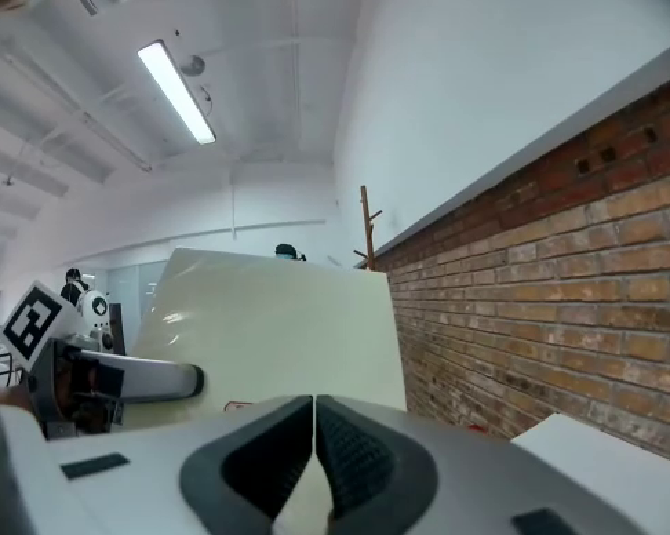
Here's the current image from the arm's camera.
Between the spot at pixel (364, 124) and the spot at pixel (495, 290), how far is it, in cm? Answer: about 144.8 centimeters
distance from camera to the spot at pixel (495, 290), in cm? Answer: about 65.5 centimeters
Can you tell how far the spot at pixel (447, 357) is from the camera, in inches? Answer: about 36.0 inches
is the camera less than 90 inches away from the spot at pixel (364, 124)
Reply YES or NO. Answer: YES
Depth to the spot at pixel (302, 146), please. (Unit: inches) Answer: about 105.9 inches
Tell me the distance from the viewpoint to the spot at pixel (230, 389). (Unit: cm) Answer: about 12.4 centimeters
